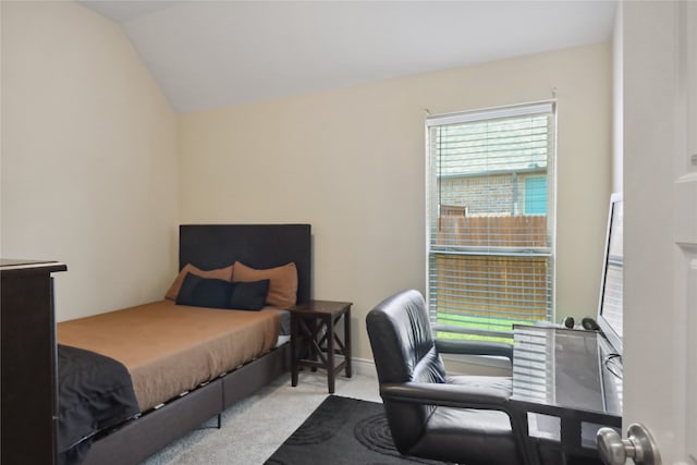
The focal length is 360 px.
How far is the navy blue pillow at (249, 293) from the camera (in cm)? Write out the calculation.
Opposite edges: (230, 295), (268, 295)
Real size ~ 33.5 cm
Apparent size = 268 - 230 = 38 px
Distance = focal length * real size / apparent size = 360 * 33.5 / 38 = 317.4 cm
